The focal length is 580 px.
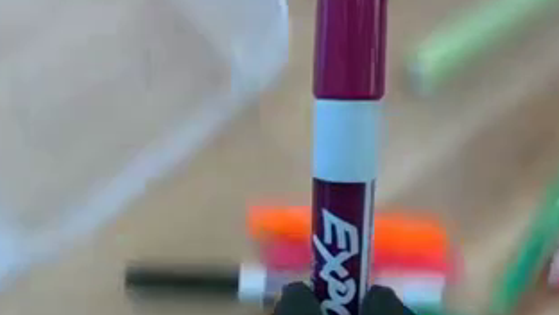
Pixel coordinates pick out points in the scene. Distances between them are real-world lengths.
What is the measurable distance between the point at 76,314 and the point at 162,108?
0.311 feet

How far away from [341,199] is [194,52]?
184 mm

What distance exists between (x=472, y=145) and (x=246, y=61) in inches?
4.36

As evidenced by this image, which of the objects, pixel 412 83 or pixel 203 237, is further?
pixel 412 83

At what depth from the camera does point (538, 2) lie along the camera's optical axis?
0.28 m

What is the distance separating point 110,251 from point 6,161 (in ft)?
0.19

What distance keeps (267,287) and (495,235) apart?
0.357ft

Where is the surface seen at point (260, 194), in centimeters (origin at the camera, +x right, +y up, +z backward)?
(-0.8, -1.7, -25.6)

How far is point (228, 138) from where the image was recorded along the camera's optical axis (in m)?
0.26

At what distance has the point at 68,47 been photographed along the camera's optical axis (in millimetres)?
255

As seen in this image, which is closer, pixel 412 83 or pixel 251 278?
pixel 251 278

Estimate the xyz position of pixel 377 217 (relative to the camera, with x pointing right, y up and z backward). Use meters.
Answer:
(0.044, -0.027, -0.260)

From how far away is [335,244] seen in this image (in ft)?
0.30

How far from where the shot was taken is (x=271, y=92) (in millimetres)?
263

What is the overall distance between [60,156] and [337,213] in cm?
18.7

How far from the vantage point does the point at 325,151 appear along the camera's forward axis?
0.09m

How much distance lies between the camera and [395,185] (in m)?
0.26

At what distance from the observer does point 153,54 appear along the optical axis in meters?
0.26

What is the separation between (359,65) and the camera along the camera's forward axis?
8.9cm

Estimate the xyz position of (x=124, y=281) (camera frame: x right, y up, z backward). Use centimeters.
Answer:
(-6.6, -5.3, -24.3)
